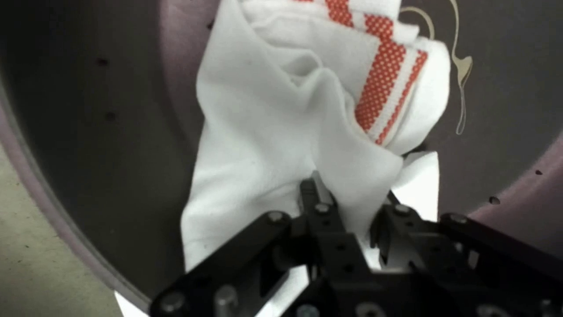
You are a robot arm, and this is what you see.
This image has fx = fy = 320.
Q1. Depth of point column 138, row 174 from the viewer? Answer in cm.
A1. It's about 16.1 centimeters away.

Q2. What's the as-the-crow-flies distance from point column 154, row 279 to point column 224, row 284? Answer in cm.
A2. Roughly 9.5 centimeters in a straight line.

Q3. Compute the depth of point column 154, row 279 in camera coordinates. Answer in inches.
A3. Roughly 6.4 inches.

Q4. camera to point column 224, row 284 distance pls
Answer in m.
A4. Its depth is about 0.087 meters.

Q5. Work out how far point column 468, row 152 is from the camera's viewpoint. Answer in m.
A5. Looks like 0.188 meters.

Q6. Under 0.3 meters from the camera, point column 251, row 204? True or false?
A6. True.

